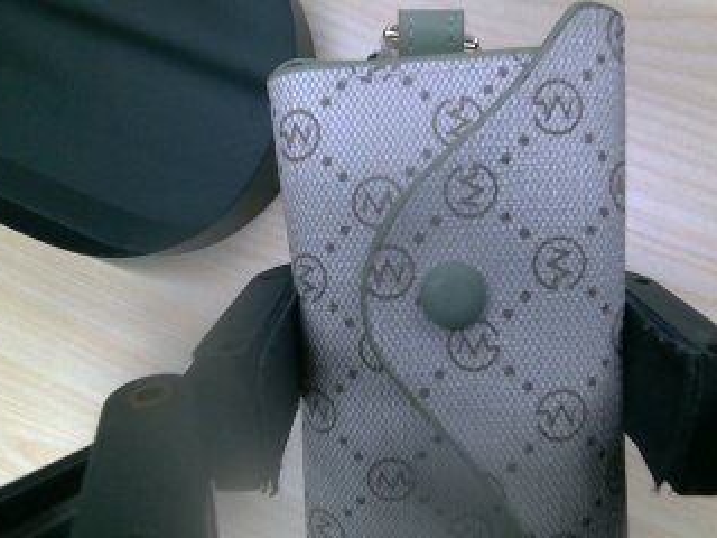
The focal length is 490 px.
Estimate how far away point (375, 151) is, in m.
0.075
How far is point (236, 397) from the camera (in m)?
0.068
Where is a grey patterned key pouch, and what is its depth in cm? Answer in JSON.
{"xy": [449, 151], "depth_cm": 7.4}
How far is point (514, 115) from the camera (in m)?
0.072
